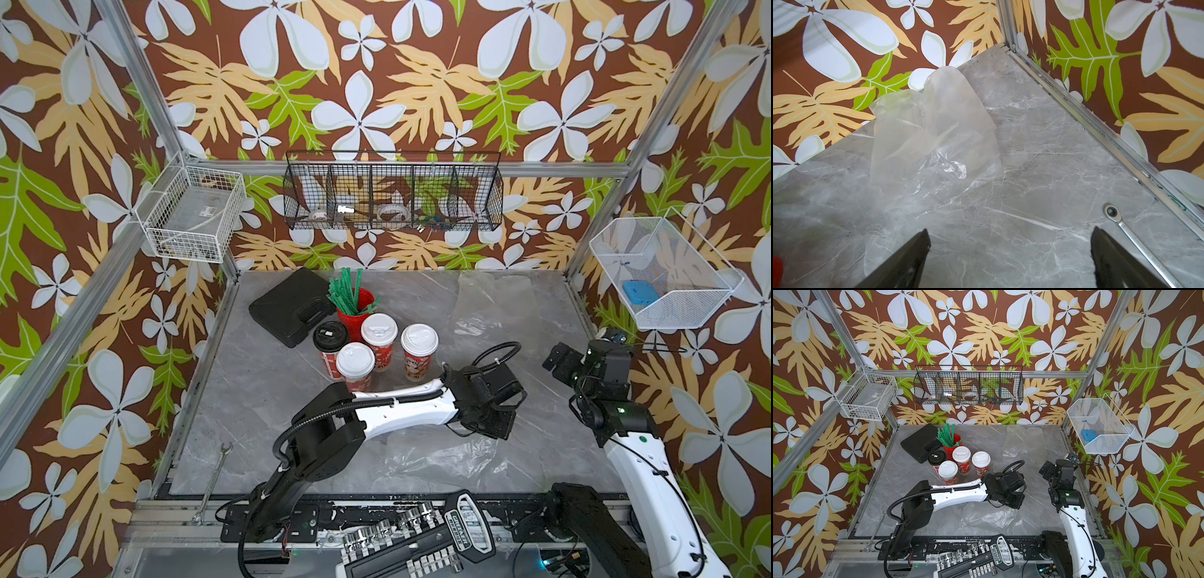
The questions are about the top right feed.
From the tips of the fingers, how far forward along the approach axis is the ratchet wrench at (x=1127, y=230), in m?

0.099

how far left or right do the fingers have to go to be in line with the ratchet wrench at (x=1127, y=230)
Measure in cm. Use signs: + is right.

+17.3

